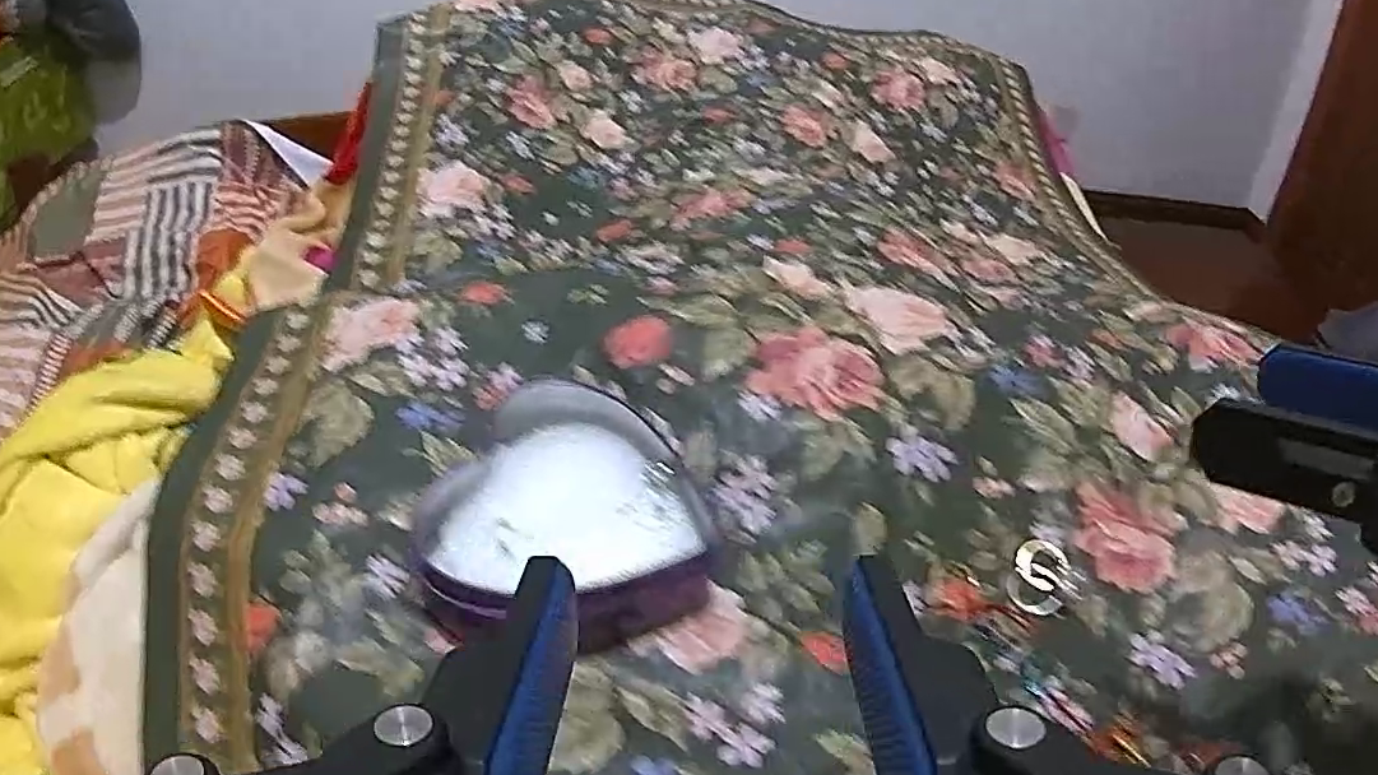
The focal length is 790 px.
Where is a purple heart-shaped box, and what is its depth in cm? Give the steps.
Position in the image: (579, 483)
Endpoints: (423, 494), (717, 536)
Size in the image = sqrt((717 - 423)^2 + (536 - 494)^2) = 297 px
Real size ≈ 9.9 cm
Depth = focal length * real size / size in the image = 790 * 9.9 / 297 = 26.3 cm
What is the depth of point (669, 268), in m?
0.422
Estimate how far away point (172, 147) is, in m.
0.817
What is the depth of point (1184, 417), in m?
0.354
